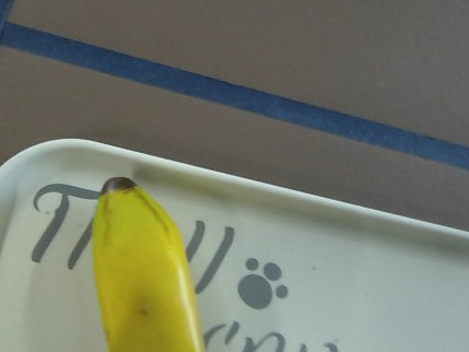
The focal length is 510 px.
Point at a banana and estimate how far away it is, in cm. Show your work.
Pixel: (141, 267)
Edges: (97, 292), (190, 276)
Apparent size = √((190 - 97)² + (292 - 276)²) = 94 px
True size ≈ 3.1 cm
Depth = focal length · true size / apparent size = 510 · 3.1 / 94 = 16.8 cm
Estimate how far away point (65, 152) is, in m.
0.190
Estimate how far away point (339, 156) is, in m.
0.210
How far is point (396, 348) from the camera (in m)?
0.201
